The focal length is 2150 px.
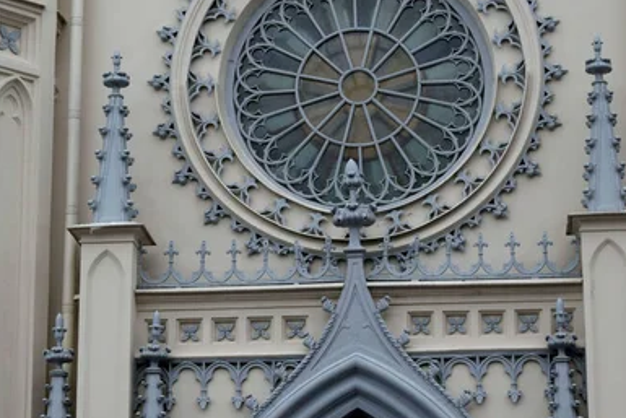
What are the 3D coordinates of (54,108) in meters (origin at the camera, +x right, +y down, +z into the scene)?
(-2.90, -1.13, 24.05)

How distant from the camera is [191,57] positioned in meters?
24.3

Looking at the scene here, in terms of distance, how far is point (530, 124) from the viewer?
77.1 ft

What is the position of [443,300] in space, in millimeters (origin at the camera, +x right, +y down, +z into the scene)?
(1363, 954, 22516)

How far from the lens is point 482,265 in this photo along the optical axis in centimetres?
2292

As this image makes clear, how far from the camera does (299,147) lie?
24.1 meters

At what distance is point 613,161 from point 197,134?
15.5ft

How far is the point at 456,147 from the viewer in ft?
78.4

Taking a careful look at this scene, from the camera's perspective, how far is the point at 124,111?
23192 millimetres

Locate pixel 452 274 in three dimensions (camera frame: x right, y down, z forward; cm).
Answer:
(149, 69, 2289)

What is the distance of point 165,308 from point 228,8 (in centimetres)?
377

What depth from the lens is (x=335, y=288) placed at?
22.6m

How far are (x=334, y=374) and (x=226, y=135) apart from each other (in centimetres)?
345

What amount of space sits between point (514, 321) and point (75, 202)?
16.6ft

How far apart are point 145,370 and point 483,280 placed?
3655 mm

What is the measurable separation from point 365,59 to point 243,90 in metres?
1.43

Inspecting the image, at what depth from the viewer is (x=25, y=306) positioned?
2287cm

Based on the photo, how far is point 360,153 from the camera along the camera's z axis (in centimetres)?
2402
